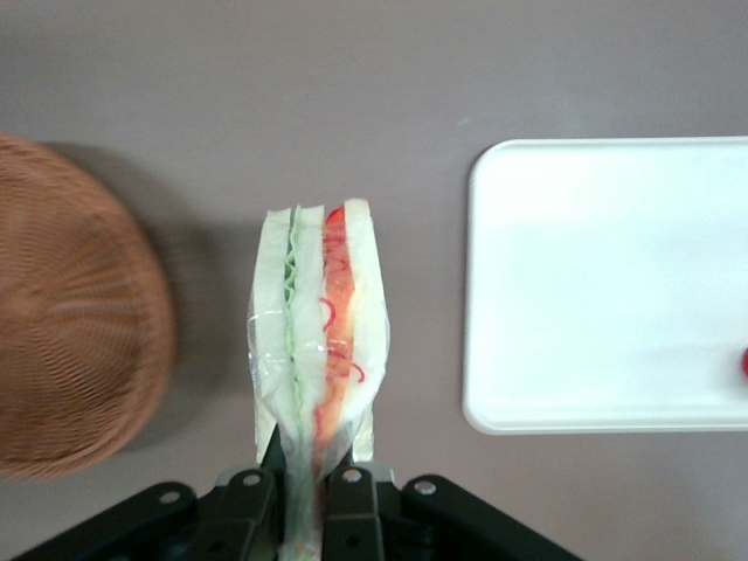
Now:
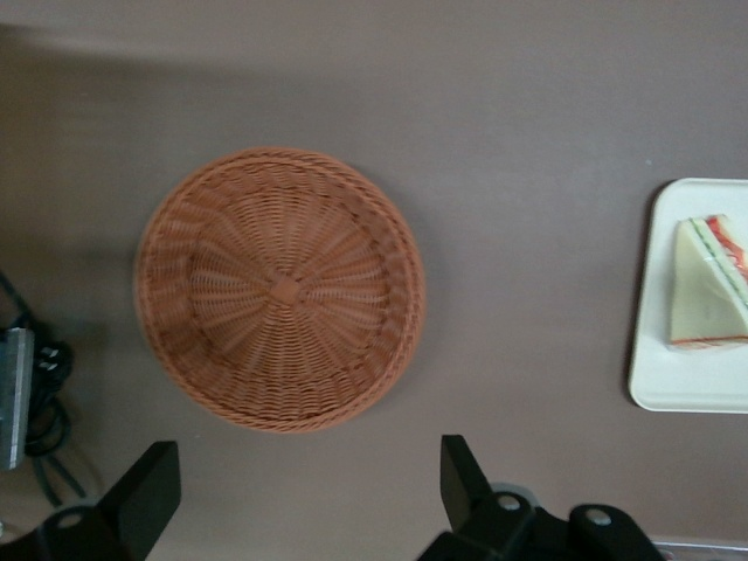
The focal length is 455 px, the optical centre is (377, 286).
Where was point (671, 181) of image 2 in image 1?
[491, 145]
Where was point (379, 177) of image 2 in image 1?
[123, 158]
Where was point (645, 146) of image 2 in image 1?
[457, 101]
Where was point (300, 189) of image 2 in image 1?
[22, 179]
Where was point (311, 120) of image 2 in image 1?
[24, 89]
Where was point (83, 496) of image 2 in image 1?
out of view
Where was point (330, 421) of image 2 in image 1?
[81, 461]
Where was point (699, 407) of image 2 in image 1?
[554, 422]
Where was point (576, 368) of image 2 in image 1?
[401, 382]
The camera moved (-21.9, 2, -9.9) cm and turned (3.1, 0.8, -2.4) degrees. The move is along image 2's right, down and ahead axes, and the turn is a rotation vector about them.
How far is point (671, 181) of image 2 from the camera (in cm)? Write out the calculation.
In image 1: (491, 145)
Lens distortion: small
Without the rotation = (491, 145) rotated by (-3.1, -0.8, 2.4) degrees = (488, 177)
Disparity in x = 488 − 671 = -183 px
Pixels from centre = 488 − 377 = 111 px
Depth = (focal length × move right − pixels from centre × move ahead) / disparity = (455 × (-21.9) − 111 × (-9.9)) / (-183) = (-9964.5 − (-1098.9)) / (-183) = -8865.6 / (-183) = 48.4 cm
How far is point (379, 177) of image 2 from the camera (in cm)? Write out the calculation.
In image 1: (123, 158)
Lens distortion: small
Without the rotation = (123, 158) rotated by (-3.1, -0.8, 2.4) degrees = (123, 173)
Disparity in x = 123 − 379 = -256 px
Pixels from centre = 123 − 377 = -254 px
Depth = (focal length × move right − pixels from centre × move ahead) / disparity = (455 × (-21.9) − (-254) × (-9.9)) / (-256) = (-9964.5 − 2514.6) / (-256) = -12479.1 / (-256) = 48.7 cm
